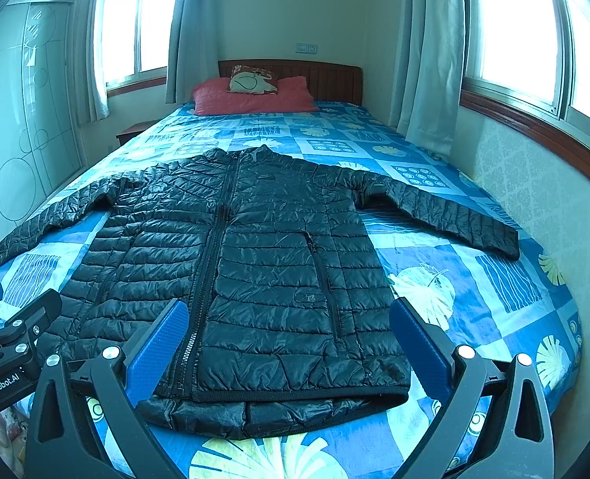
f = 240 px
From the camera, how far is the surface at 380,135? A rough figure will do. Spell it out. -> one hundred five centimetres
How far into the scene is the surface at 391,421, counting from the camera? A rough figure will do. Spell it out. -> nineteen centimetres
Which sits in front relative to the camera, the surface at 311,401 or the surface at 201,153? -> the surface at 311,401
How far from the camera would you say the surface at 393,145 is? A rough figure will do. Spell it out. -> ninety-two centimetres
